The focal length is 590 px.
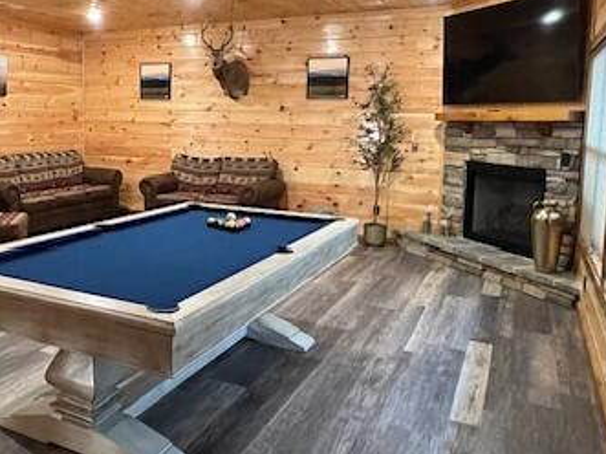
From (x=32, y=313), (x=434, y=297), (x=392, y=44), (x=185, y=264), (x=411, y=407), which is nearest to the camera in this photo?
(x=32, y=313)

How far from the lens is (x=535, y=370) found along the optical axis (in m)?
3.61

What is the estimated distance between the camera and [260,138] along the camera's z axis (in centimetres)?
718

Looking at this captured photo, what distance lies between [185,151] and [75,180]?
1.47 metres

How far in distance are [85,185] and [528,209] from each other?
4.96 metres

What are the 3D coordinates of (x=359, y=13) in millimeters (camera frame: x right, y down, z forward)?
(604, -2360, 6494)

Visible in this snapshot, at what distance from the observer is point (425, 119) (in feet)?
21.3

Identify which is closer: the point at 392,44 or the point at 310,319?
the point at 310,319

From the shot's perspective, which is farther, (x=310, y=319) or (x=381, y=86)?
(x=381, y=86)

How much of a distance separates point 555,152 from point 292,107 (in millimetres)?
2854

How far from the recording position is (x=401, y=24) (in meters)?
6.40

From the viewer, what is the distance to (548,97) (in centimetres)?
523

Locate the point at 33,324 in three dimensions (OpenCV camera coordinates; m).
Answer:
(-0.94, 0.35, 1.97)

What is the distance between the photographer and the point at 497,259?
17.9 feet

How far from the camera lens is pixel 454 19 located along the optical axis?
585 centimetres

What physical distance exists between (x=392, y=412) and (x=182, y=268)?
4.15ft

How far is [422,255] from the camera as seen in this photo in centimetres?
623

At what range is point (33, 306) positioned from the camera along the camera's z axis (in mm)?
1955

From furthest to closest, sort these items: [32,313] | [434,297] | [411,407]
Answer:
1. [434,297]
2. [411,407]
3. [32,313]

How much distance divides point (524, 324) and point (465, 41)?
111 inches

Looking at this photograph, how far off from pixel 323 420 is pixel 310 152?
4.48m

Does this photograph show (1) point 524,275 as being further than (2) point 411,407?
Yes

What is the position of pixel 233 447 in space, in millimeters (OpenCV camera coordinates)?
(-312, 935, 2589)
